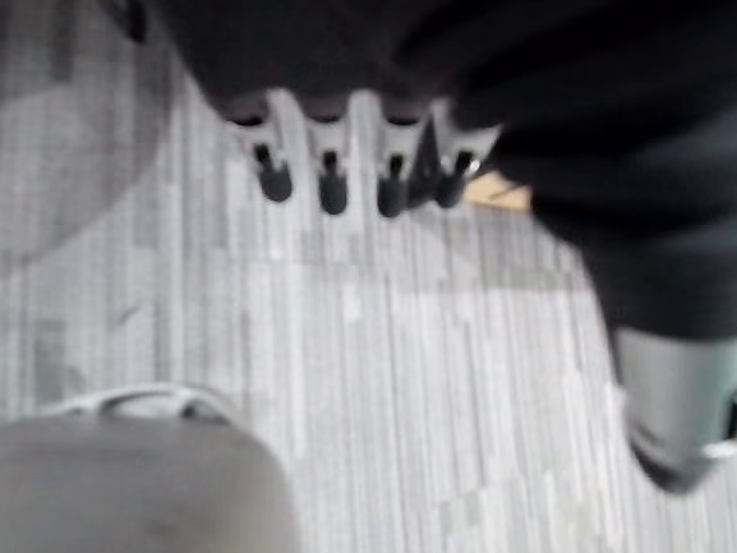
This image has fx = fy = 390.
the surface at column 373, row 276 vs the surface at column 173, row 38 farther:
The surface at column 373, row 276
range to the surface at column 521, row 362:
85.6cm
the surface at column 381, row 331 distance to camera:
68.2cm
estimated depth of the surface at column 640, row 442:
16.5cm
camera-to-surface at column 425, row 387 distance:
71.5cm
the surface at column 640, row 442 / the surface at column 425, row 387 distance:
56.7cm
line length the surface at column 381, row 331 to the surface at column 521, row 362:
37.7cm
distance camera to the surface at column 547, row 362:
90.1cm
